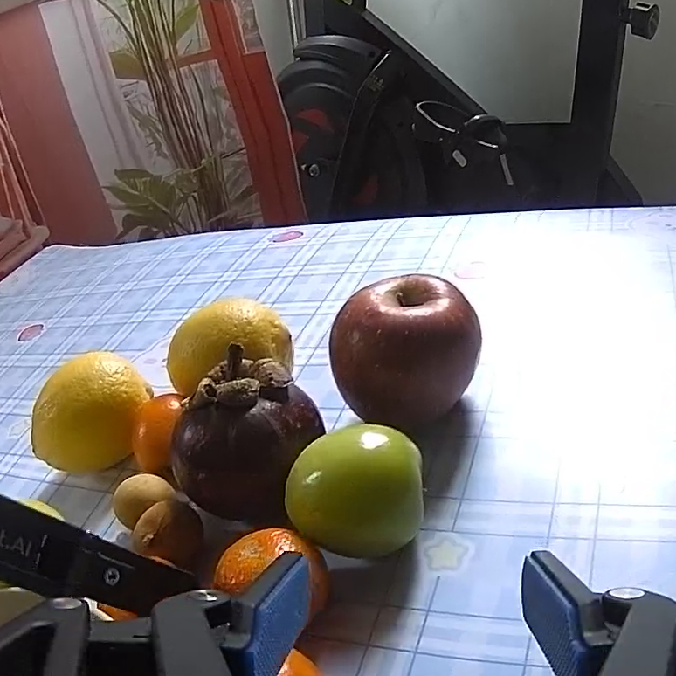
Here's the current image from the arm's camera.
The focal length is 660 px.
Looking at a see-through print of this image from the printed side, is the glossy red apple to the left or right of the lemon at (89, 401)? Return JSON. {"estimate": "right"}
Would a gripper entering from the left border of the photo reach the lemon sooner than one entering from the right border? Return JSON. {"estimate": "yes"}
